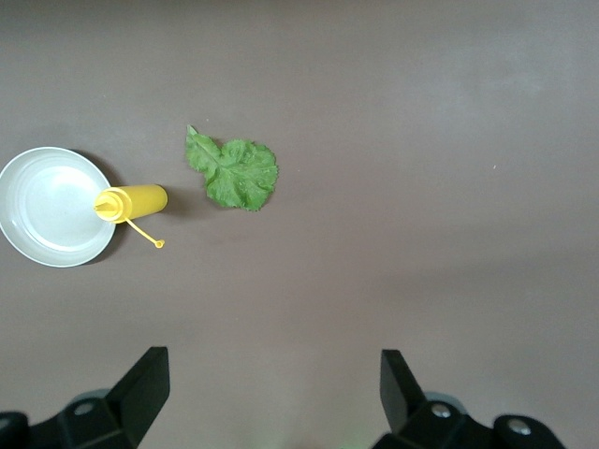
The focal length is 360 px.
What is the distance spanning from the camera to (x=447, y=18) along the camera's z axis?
565mm

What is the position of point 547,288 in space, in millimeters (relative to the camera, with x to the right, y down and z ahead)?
(435, 111, 637)

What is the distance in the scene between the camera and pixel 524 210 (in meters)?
0.61

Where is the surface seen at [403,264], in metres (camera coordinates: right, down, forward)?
(0.177, 0.066, 0.629)

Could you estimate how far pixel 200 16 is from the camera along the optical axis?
563 mm

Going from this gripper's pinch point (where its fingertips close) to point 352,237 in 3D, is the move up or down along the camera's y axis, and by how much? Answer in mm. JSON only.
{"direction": "up", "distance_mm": 41}

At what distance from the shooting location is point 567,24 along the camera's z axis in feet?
1.86

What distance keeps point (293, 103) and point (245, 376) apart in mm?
490

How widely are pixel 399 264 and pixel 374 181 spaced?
15.0cm

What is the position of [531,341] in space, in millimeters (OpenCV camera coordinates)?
(417, 211, 653)

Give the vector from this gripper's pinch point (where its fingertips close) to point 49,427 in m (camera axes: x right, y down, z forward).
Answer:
(-0.062, -0.002, -0.060)

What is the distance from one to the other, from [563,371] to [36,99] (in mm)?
1033

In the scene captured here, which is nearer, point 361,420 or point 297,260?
point 297,260

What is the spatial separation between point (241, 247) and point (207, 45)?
1.085 ft

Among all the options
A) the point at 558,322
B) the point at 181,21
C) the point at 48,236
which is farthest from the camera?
the point at 558,322

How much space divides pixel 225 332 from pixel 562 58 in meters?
0.72

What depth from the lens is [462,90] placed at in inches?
22.95

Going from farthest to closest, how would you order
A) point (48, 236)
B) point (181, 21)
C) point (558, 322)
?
point (558, 322) > point (48, 236) > point (181, 21)

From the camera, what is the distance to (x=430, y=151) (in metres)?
0.60

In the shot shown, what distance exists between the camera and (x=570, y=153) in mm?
600

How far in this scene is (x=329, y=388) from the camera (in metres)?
0.67

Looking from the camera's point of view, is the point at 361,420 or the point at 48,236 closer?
the point at 48,236

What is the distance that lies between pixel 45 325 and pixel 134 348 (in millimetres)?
163

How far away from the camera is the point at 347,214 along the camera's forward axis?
0.61 m

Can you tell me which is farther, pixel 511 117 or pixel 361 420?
pixel 361 420

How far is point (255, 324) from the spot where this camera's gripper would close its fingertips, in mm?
501

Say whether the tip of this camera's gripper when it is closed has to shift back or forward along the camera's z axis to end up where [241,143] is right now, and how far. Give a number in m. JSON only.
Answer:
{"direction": "forward", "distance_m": 0.423}
